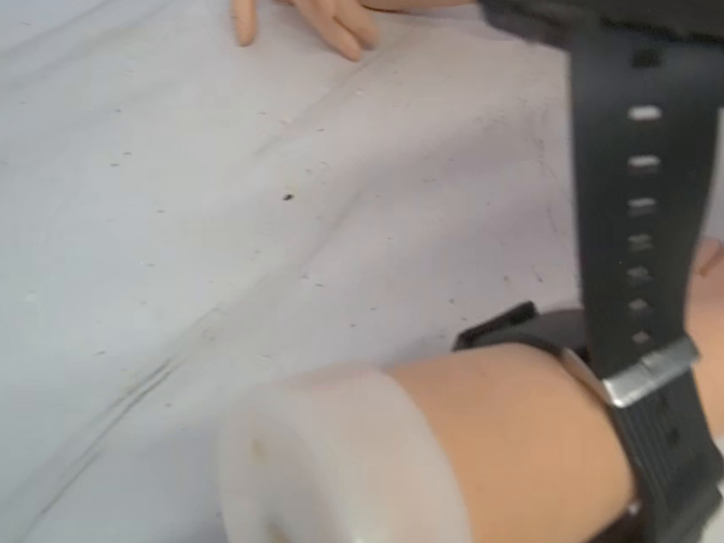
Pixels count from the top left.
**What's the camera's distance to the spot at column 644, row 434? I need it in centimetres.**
9.2 centimetres.

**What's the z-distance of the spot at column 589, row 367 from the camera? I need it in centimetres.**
9.7 centimetres.

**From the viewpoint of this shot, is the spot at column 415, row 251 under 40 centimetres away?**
Yes.

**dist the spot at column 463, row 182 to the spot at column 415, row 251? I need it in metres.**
0.046 metres.

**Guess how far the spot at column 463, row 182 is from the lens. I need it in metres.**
0.265 metres.

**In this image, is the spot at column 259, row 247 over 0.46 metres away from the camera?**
No.

